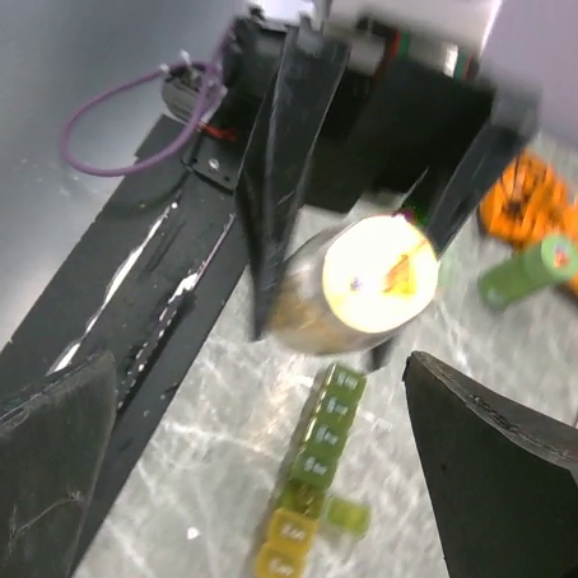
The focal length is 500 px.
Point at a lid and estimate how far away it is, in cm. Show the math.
Location: (380, 270)
Endpoints: (330, 307), (427, 239)
Size in the image = √((427 − 330)² + (307 − 239)²) = 118 px
Actual size ≈ 4.1 cm
Depth = focal length × actual size ÷ size in the image = 500 × 4.1 ÷ 118 = 17.4 cm
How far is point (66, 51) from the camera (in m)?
0.56
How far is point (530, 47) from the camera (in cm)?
66.4
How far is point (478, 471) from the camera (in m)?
0.10
